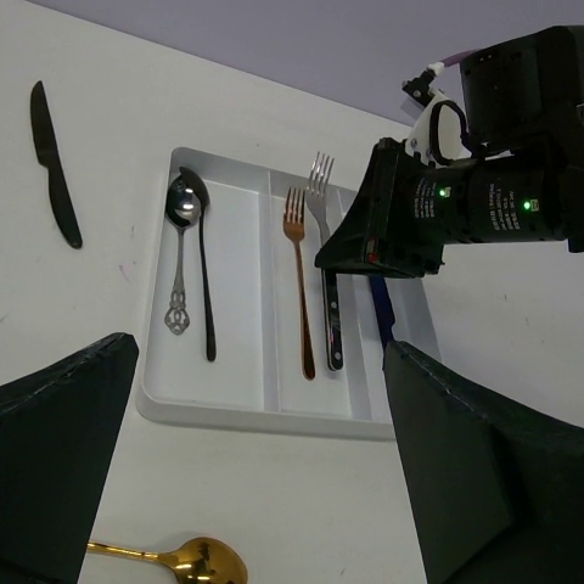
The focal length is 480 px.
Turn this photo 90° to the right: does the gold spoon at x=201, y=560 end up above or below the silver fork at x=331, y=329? above
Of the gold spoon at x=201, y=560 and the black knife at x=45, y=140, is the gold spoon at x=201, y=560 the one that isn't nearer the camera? no
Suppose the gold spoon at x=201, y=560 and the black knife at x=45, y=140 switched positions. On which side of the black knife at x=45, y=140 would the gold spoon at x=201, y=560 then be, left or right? left
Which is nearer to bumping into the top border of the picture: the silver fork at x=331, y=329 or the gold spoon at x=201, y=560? the silver fork
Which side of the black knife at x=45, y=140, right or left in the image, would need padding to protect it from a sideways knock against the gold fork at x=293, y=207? right
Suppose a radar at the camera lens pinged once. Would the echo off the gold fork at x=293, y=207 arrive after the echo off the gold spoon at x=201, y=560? yes
